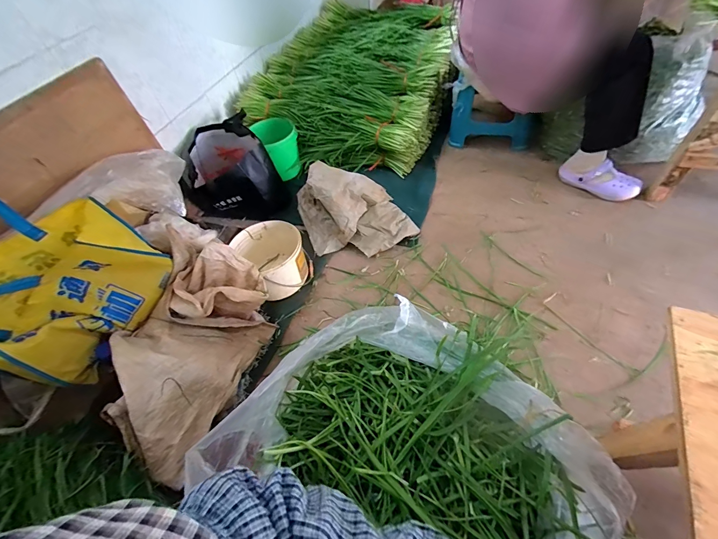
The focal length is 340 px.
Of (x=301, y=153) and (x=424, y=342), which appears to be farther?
(x=301, y=153)

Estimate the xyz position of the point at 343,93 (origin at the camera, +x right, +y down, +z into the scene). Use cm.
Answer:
(-5.9, -65.7, 125.4)

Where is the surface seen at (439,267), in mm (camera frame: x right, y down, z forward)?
(244, -7, 1014)

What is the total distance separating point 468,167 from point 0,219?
4.286 feet

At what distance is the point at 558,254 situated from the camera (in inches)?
39.52

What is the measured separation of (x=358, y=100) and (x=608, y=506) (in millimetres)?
1278

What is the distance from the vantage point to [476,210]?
44.37 inches

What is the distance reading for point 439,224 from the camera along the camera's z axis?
1.109 m

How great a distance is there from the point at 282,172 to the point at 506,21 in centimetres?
88.1

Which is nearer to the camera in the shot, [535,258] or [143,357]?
[143,357]

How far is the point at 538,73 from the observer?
1072 mm

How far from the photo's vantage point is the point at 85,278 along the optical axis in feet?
2.304

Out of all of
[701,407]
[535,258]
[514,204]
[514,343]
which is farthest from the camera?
[514,204]

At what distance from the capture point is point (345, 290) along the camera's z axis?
101.2 cm

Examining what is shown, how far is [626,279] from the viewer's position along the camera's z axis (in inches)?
35.99

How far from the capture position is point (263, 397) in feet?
1.576

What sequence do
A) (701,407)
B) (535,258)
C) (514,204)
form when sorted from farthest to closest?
(514,204) > (535,258) > (701,407)

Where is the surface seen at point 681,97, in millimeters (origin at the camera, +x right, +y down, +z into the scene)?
(943, -503, 981)

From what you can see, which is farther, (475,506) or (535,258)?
(535,258)

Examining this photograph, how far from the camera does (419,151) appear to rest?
131.3 cm

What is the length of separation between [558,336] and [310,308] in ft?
2.161

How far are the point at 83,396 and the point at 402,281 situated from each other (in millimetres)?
867

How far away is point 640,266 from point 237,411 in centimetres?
108.3
